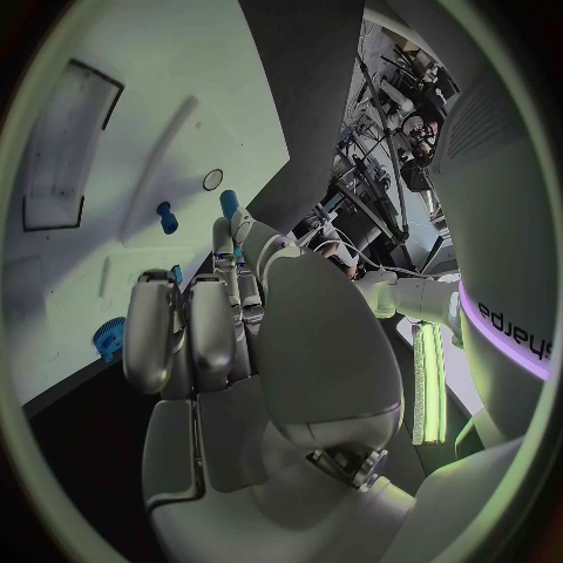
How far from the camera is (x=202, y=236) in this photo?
0.201 m

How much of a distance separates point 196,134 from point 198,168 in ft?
0.091

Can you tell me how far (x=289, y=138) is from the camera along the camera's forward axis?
17.7cm

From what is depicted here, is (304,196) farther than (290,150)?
Yes

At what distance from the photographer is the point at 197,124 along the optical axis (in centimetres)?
8.4

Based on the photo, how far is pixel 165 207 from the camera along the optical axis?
0.109m

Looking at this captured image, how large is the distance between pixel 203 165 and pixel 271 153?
0.096 metres

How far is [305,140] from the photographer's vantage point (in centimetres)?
20.2

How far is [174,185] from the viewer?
10.5cm

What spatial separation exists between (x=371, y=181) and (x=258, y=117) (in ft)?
2.044

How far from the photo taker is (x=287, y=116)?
142 millimetres

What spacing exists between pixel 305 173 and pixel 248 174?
0.577ft

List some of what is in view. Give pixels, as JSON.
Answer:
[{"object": "round blue toothed gear", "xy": [109, 338]}]

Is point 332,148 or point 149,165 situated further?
point 332,148

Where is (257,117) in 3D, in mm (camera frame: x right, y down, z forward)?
(-18, -122, 117)

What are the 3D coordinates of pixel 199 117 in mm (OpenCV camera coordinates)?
(-55, -93, 81)

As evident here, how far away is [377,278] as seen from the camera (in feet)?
1.350

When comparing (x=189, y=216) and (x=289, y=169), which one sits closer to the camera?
(x=189, y=216)
